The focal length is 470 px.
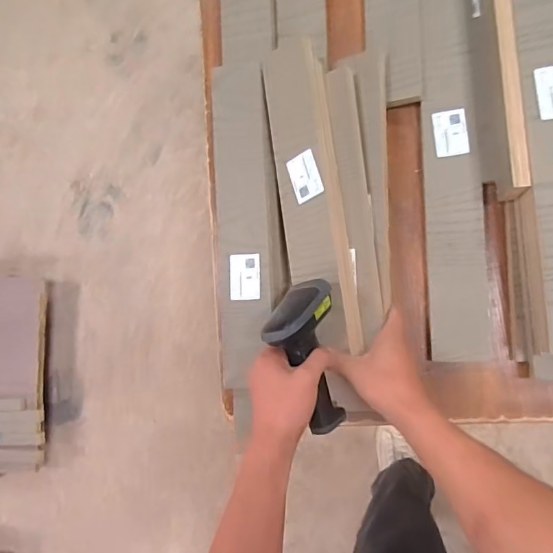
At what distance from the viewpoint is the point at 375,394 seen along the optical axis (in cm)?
50.2

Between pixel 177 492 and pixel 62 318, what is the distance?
595 mm

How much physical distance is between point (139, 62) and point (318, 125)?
3.208 ft

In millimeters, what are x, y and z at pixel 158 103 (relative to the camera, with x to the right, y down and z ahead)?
(-333, -491, 1336)

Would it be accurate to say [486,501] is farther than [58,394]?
No

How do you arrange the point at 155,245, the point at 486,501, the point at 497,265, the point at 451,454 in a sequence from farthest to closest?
the point at 155,245, the point at 497,265, the point at 451,454, the point at 486,501

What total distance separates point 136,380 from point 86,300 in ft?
0.926

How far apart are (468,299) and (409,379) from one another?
153 millimetres

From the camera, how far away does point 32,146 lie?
1411 mm

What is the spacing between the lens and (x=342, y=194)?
0.600m

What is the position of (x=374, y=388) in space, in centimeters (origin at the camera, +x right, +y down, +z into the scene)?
(10.5, 12.0, 50.6)

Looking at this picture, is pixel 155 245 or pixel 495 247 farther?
pixel 155 245

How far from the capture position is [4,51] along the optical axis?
141.9 cm

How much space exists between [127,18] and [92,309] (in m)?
0.858

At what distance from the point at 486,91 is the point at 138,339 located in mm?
1058

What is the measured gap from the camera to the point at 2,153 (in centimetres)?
141.9

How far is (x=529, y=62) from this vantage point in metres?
0.533

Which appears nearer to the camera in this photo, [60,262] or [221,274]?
[221,274]

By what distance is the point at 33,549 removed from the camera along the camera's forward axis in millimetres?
1368

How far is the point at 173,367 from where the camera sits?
1.321 meters

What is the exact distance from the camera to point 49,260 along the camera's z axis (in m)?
1.397

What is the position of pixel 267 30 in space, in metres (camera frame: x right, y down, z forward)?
(-0.012, -0.345, 0.660)

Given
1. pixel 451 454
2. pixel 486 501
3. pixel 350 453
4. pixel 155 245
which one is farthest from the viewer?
pixel 155 245
